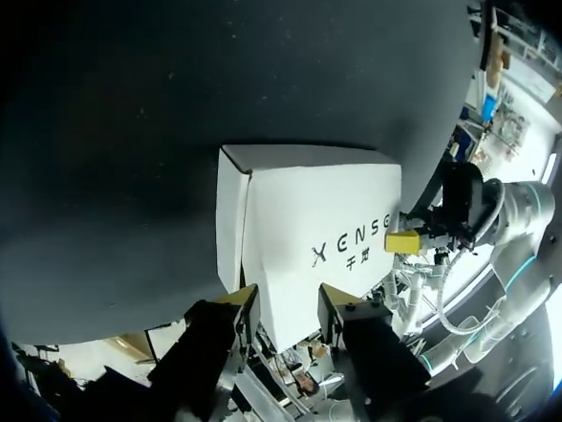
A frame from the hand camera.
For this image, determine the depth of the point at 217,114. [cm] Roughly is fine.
11cm
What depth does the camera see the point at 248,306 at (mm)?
89mm
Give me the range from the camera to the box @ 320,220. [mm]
134mm
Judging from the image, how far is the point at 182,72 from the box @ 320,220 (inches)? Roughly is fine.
5in
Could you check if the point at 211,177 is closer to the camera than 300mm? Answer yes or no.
Yes
